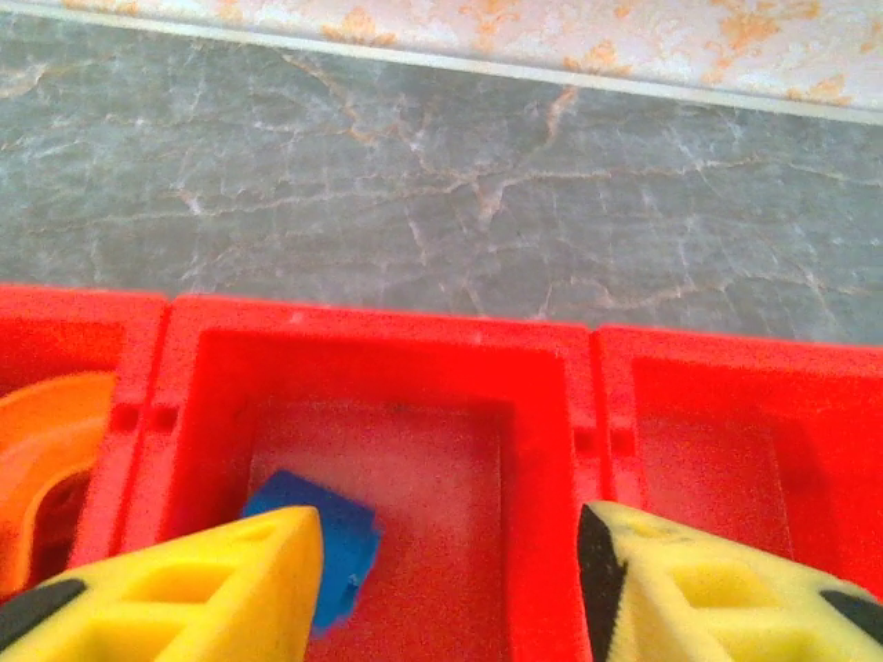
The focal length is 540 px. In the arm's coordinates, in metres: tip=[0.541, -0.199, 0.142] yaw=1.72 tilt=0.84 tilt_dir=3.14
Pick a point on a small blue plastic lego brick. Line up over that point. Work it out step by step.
Small blue plastic lego brick: pixel (351, 537)
Where the gripper would land: (393, 540)
Offset right in the image ≈ -0.016 m
Offset up in the image ≈ 0.000 m
Image right, in the arm's axes = (cos(yaw), sin(yaw)) = (cos(1.72), sin(1.72)) = (-0.149, 0.989)
Image up, in the arm's axes = (-sin(yaw), cos(yaw)) = (-0.989, -0.149)
Move = offset right · image right + offset up · image up = -0.016 · (-0.149, 0.989) + 0.000 · (-0.989, -0.149) = (0.002, -0.016) m
Target = tip + move = (0.541, -0.199) + (0.002, -0.016) = (0.543, -0.215) m
Length of the move = √(0.002² + (-0.016)²) = 0.016 m
Lined up before the move (within 0.02 m)? 0.016 < 0.02, so yes
